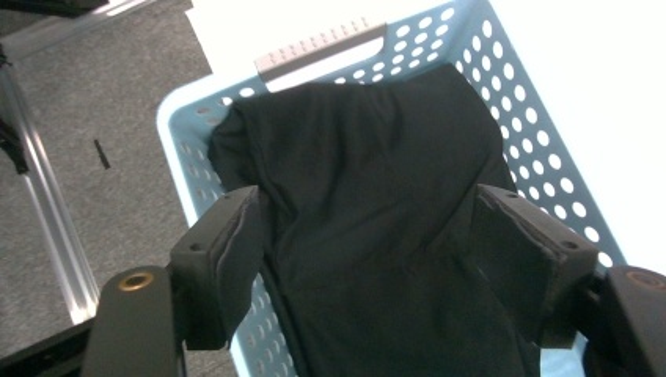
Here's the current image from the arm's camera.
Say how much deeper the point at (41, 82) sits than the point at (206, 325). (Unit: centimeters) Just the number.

94.5

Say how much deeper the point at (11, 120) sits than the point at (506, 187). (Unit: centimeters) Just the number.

73.6

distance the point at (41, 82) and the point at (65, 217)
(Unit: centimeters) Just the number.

42.6

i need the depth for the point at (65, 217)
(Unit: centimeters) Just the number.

94.2

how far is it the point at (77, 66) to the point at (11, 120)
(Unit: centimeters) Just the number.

23.5

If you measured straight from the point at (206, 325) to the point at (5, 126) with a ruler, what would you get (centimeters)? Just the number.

128.0

